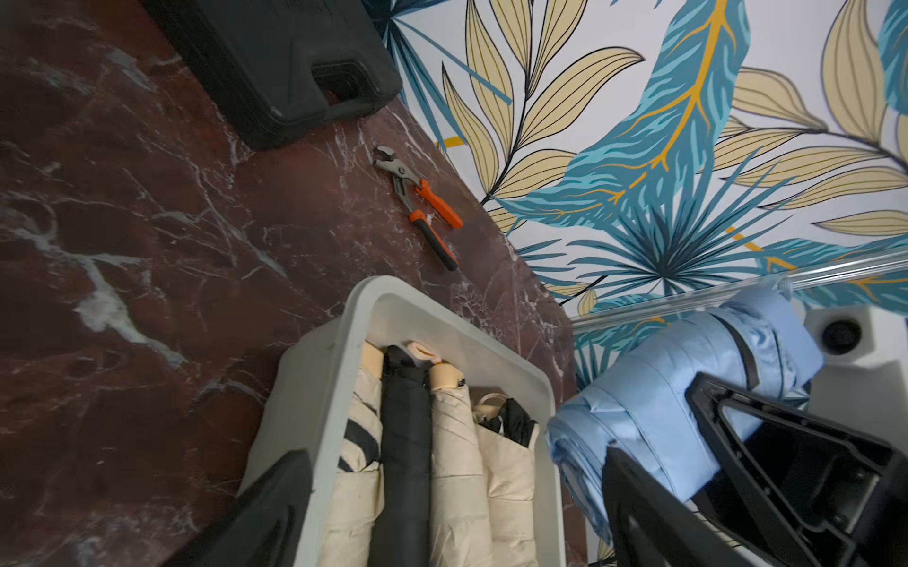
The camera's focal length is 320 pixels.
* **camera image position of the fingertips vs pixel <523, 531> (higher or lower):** higher
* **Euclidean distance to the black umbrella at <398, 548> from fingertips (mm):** 195
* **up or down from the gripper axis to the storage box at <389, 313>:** down
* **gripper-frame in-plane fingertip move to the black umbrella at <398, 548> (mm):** left: 40 / down: 180
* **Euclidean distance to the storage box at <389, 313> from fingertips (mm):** 159
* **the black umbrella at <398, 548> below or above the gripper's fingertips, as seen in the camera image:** below
